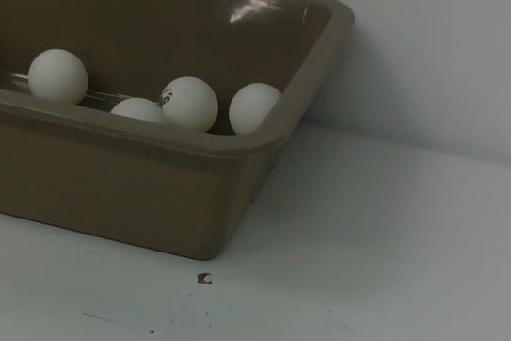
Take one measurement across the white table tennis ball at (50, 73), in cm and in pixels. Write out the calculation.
True span ≈ 4.0 cm
Edges: (29, 68), (88, 82)
Span in the image = √((88 - 29)² + (82 - 68)²) = 61 px
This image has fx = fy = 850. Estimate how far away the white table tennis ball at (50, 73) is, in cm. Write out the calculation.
Distance = focal length × true span / span in the image = 850 × 4.0 / 61 = 55.7 cm
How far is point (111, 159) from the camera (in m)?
0.429
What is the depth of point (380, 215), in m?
0.529
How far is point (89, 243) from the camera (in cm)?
48.5
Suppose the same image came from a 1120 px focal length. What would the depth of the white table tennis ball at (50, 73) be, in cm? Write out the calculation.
Distance = focal length × true span / span in the image = 1120 × 4.0 / 61 = 73.4 cm
